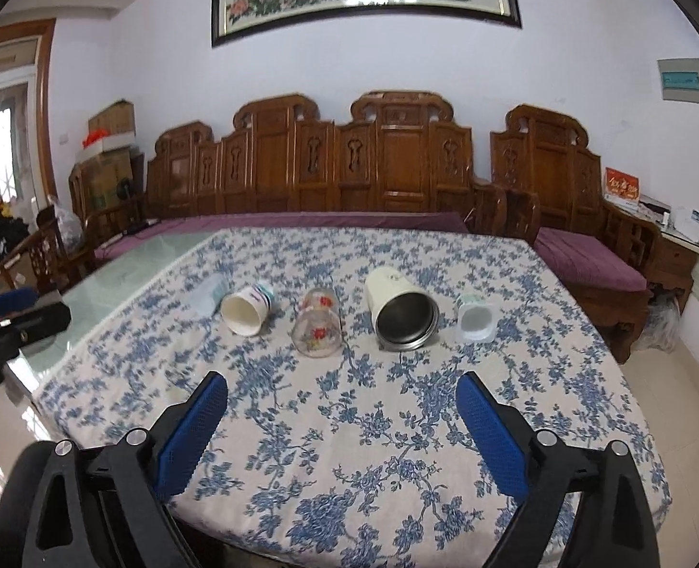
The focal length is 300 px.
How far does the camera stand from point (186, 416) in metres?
0.079

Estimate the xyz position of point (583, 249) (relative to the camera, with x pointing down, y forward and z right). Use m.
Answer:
(-0.157, 0.974, 1.009)

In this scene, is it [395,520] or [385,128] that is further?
[385,128]

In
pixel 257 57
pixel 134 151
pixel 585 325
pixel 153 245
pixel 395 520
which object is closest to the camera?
pixel 395 520

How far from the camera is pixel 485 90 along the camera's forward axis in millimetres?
1175

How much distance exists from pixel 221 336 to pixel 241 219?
1.209 meters

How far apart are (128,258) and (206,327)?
66.0 cm

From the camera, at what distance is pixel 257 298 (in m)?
0.439

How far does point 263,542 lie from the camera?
17.7 centimetres

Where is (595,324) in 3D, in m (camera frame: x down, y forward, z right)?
(0.145, 0.847, 0.961)

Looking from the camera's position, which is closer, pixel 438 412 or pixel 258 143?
pixel 438 412

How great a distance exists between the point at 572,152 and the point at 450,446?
164.9 centimetres

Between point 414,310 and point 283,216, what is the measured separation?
3.951 feet

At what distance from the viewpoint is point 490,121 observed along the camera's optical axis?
1245 mm

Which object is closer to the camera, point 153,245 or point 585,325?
point 585,325

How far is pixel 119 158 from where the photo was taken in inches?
58.93

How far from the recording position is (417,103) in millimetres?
1271

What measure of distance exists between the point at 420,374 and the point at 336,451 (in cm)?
15.1

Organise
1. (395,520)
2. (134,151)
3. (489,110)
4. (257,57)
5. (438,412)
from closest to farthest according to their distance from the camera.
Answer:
(395,520) → (438,412) → (489,110) → (257,57) → (134,151)

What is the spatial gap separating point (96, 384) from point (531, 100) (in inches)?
76.89

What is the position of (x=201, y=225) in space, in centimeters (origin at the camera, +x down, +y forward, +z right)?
(-32.8, 147.0, -81.5)

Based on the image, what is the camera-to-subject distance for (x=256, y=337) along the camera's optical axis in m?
0.437

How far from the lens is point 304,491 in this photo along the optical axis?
22.5 centimetres
